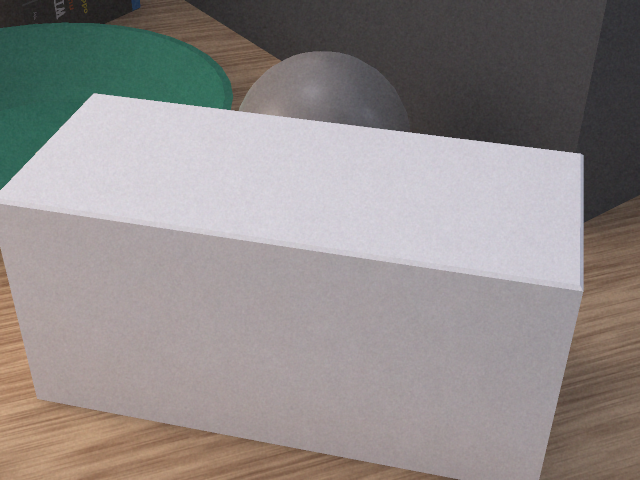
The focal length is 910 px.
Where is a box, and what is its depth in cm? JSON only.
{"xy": [301, 282], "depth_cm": 19.3}
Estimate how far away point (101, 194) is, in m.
0.202
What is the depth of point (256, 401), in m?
0.218
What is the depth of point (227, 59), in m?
0.407
